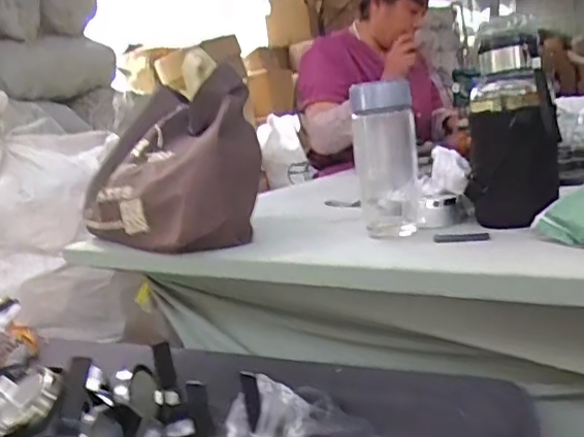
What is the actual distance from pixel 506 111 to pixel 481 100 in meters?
0.036

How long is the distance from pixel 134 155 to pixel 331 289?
0.330 metres

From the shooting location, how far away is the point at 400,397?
0.706 metres

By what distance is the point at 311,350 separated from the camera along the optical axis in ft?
2.844

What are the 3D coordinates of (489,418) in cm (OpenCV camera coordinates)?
(20.8, 21.1, 64.1)

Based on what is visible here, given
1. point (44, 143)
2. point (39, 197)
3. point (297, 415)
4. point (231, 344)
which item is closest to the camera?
point (297, 415)

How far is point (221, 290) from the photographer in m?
0.911

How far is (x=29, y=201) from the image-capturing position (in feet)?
3.892

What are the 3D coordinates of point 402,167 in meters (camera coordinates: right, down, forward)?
(0.135, -0.062, 0.742)

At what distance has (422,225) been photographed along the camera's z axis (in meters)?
0.722

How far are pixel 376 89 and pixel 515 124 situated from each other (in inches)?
5.96

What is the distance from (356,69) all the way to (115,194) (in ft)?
3.936

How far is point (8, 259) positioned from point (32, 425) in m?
0.731

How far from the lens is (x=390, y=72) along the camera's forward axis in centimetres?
158.6

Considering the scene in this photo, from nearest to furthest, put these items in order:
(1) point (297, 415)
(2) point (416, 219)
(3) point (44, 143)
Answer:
(1) point (297, 415)
(2) point (416, 219)
(3) point (44, 143)

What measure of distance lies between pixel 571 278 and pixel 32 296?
1.039 metres

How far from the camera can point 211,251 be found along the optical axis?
0.710m

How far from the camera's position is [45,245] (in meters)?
1.214

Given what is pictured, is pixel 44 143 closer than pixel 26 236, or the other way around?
pixel 26 236

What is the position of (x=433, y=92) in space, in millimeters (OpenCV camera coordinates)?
(403, -359, 1729)

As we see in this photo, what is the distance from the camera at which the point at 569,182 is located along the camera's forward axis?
898mm

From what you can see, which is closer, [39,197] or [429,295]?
[429,295]

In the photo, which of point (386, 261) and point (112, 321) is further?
point (112, 321)
